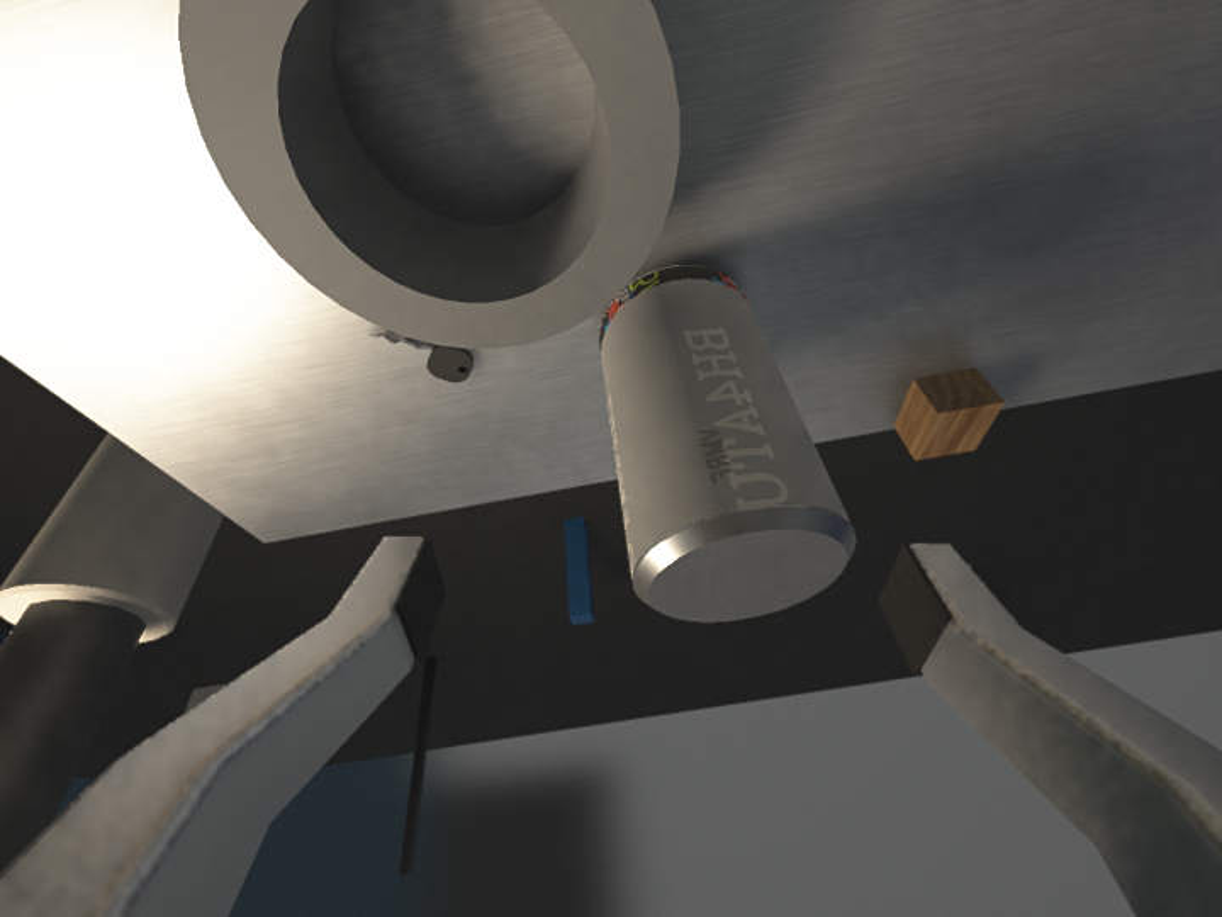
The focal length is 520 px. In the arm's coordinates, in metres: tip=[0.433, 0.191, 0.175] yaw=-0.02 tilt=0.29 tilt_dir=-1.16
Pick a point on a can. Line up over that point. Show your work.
Can: pixel (713, 455)
Going straight down, the gripper lands at: (607, 268)
Gap right in the image ≈ 0.024 m
Gap up in the image ≈ -0.028 m
Image right, in the arm's axes = (cos(yaw), sin(yaw)) = (cos(-0.02), sin(-0.02)) = (1.000, -0.020)
Image up, in the arm's axes = (-sin(yaw), cos(yaw)) = (0.020, 1.000)
Move = gap right · image right + gap up · image up = 0.024 · (1.000, -0.020) + (-0.028) · (0.020, 1.000) = (0.023, -0.028) m
Target = tip + move = (0.433, 0.191) + (0.023, -0.028) = (0.456, 0.163) m
Distance to move = √(0.023² + (-0.028)²) = 0.036 m
Lined up before the move (within 0.02 m)? 0.036 ≥ 0.02, so no
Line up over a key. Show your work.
Key: pixel (430, 357)
Going straight down, the gripper lands at: (607, 268)
Gap right in the image ≈ -0.074 m
Gap up in the image ≈ -0.062 m
Image right, in the arm's axes = (cos(yaw), sin(yaw)) = (cos(-0.02), sin(-0.02)) = (1.000, -0.020)
Image up, in the arm's axes = (-sin(yaw), cos(yaw)) = (0.020, 1.000)
Move = gap right · image right + gap up · image up = -0.074 · (1.000, -0.020) + (-0.062) · (0.020, 1.000) = (-0.075, -0.061) m
Target = tip + move = (0.433, 0.191) + (-0.075, -0.061) = (0.358, 0.130) m
Distance to move = √((-0.075)² + (-0.061)²) = 0.097 m
Lined up before the move (within 0.02 m)? 0.097 ≥ 0.02, so no
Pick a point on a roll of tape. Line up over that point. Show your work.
Roll of tape: pixel (394, 240)
Going straight down, the gripper lands at: (607, 268)
Gap right in the image ≈ -0.063 m
Gap up in the image ≈ 0.003 m
Image right, in the arm's axes = (cos(yaw), sin(yaw)) = (cos(-0.02), sin(-0.02)) = (1.000, -0.020)
Image up, in the arm's axes = (-sin(yaw), cos(yaw)) = (0.020, 1.000)
Move = gap right · image right + gap up · image up = -0.063 · (1.000, -0.020) + 0.003 · (0.020, 1.000) = (-0.063, 0.004) m
Target = tip + move = (0.433, 0.191) + (-0.063, 0.004) = (0.370, 0.195) m
Distance to move = √((-0.063)² + 0.004²) = 0.063 m
Lined up before the move (within 0.02 m)? 0.063 ≥ 0.02, so no
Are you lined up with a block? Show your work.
Block: pixel (947, 413)
Going straight down, the gripper lands at: (607, 268)
Gap right in the image ≈ 0.168 m
Gap up in the image ≈ -0.102 m
Image right, in the arm's axes = (cos(yaw), sin(yaw)) = (cos(-0.02), sin(-0.02)) = (1.000, -0.020)
Image up, in the arm's axes = (-sin(yaw), cos(yaw)) = (0.020, 1.000)
Move = gap right · image right + gap up · image up = 0.168 · (1.000, -0.020) + (-0.102) · (0.020, 1.000) = (0.166, -0.105) m
Target = tip + move = (0.433, 0.191) + (0.166, -0.105) = (0.599, 0.086) m
Distance to move = √(0.166² + (-0.105)²) = 0.196 m
Lined up (within 0.02 m)? 0.196 ≥ 0.02, so no
